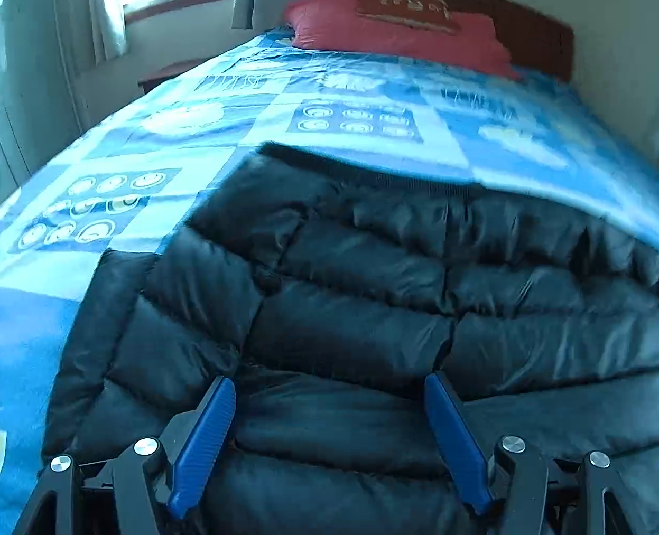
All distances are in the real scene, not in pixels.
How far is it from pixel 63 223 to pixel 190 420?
284 millimetres

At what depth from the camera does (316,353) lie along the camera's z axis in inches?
5.09

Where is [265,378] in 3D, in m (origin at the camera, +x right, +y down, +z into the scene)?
(-0.027, 0.045, 0.126)

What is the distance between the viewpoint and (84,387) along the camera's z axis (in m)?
0.104

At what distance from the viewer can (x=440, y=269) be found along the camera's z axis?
0.162 metres

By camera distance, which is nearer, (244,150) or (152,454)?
(152,454)

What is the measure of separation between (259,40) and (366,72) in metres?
0.685

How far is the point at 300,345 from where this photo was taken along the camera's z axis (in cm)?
13.1

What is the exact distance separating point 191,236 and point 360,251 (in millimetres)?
87

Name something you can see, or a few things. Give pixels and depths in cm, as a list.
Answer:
- black quilted puffer jacket (379,315): 14.1 cm
- blue patterned cover (114,157): 33.6 cm

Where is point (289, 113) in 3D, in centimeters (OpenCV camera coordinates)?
(-5.5, -21.5, 41.4)

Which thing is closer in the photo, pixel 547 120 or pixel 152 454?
pixel 152 454

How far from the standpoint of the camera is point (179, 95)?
52.0 centimetres

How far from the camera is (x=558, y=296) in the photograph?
0.504 feet

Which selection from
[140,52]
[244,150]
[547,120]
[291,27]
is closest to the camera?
[244,150]

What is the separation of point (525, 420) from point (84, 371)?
19.7 centimetres

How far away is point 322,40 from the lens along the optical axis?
90.1cm

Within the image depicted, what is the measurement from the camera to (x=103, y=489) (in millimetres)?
49
